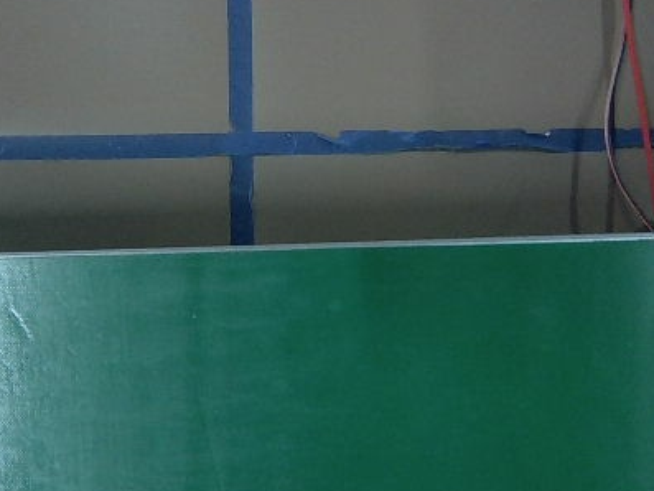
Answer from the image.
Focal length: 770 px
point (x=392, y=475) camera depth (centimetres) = 26.6
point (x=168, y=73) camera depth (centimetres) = 31.9
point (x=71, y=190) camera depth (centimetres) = 31.8
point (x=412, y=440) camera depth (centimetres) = 26.6
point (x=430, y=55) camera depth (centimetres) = 32.9
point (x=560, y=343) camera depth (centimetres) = 26.9
